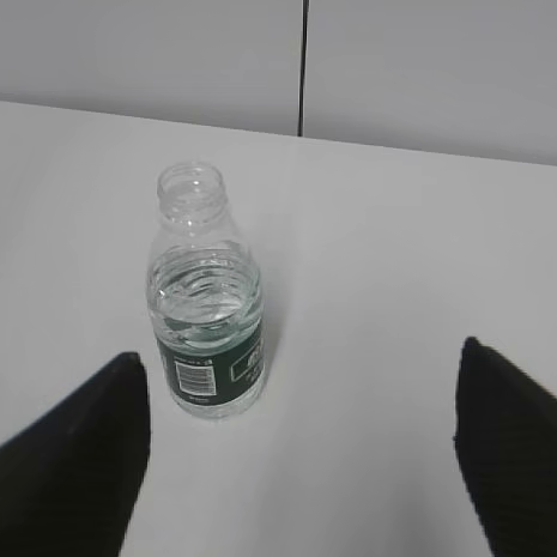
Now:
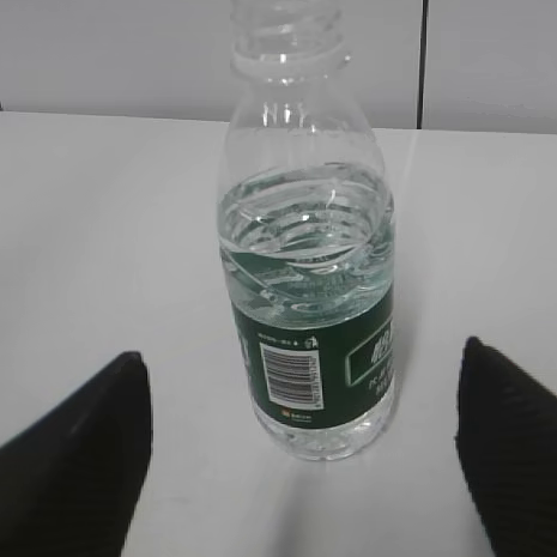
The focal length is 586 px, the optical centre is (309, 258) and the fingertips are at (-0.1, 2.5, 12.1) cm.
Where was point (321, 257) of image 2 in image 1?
[215, 320]
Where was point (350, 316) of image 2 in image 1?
[234, 345]
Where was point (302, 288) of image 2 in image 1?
[203, 335]
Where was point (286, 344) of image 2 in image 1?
[192, 363]
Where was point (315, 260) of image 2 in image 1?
[212, 322]
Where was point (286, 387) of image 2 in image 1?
[192, 384]
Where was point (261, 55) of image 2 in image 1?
[176, 219]
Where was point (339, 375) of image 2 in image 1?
[226, 376]
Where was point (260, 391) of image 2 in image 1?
[174, 383]
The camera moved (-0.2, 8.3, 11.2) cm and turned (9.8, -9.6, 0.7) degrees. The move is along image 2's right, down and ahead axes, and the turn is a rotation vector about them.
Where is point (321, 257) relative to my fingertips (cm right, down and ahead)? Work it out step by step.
In image 1: (215, 320)
Lens distortion: small
With the camera's turn undone = (215, 320) rotated by (-9.8, 9.6, -0.7) degrees = (314, 424)
Shift in y = 424 - 257 = 167 px
Pixels from centre = 424 - 258 = 166 px
Depth = (focal length × move down - pixels from centre × move ahead) / shift = (586 × 8.3 - 166 × 11.2) / 167 = (4863.8 - 1859.2) / 167 = 3004.6 / 167 = 18.0 cm
Right of the camera = (x - centre x) × depth / focal length = (321 - 309) × 18.0 / 586 = 0.4 cm
Down from the camera = (y - centre y) × depth / focal length = (257 - 258) × 18.0 / 586 = 0.0 cm
From the fingertips = (right, down, depth) - fingertips = (0.4, 0.0, 18.0) - (-0.1, 2.5, 12.1) = (0.5, -2.5, 5.9) cm
Would closing now pinch that exact spot? no
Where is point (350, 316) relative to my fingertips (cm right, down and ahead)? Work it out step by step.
In image 1: (234, 345)
Lens distortion: small
With the camera's turn undone = (234, 345) rotated by (-9.8, 9.6, -0.7) degrees = (334, 451)
Shift in y = 451 - 316 = 135 px
Pixels from centre = 451 - 258 = 193 px
Depth = (focal length × move down - pixels from centre × move ahead) / shift = (586 × 8.3 - 193 × 11.2) / 135 = (4863.8 - 2161.6) / 135 = 2702.2 / 135 = 20.0 cm
Right of the camera = (x - centre x) × depth / focal length = (350 - 309) × 20.0 / 586 = 1.4 cm
Down from the camera = (y - centre y) × depth / focal length = (316 - 258) × 20.0 / 586 = 2.0 cm
From the fingertips = (right, down, depth) - fingertips = (1.4, 2.0, 20.0) - (-0.1, 2.5, 12.1) = (1.5, -0.5, 7.9) cm
Would closing now pinch that exact spot? no
